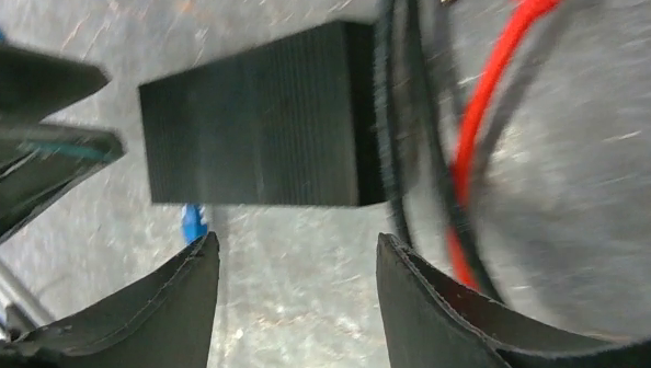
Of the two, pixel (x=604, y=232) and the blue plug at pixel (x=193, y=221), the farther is the blue plug at pixel (x=193, y=221).
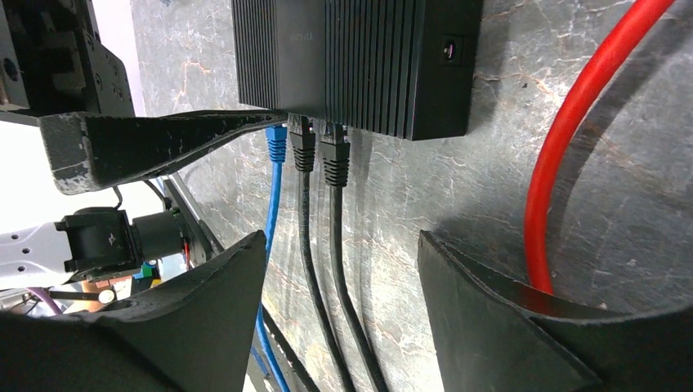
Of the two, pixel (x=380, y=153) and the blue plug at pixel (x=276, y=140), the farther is the blue plug at pixel (x=276, y=140).
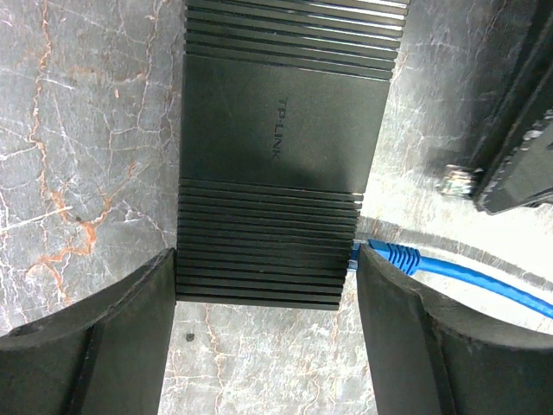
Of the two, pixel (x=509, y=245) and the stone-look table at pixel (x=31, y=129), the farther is pixel (x=509, y=245).
